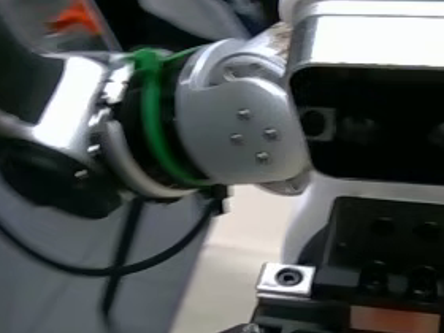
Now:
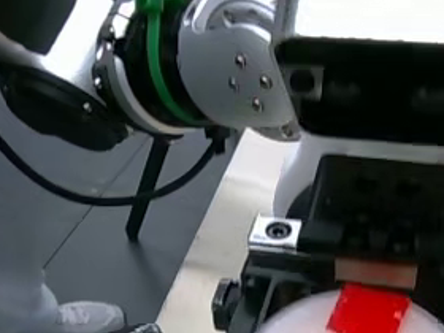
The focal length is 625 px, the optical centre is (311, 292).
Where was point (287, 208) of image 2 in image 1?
[297, 255]
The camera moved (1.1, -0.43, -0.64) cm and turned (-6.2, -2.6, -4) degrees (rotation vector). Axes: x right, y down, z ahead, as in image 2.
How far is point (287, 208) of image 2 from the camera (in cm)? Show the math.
In image 1: (297, 255)
Lens distortion: small
With the camera's turn undone = (297, 255) rotated by (6.2, 2.6, 4) degrees = (330, 187)
Shift in x = 330 - 287 = 43 px
Pixels from centre = 330 - 311 = 19 px
Depth = (focal length * move right - pixels from centre * move ahead) / shift = (625 * 1.1 - 19 * (-0.64)) / 43 = (687.5 - (-12.16)) / 43 = 699.66 / 43 = 16.3 cm
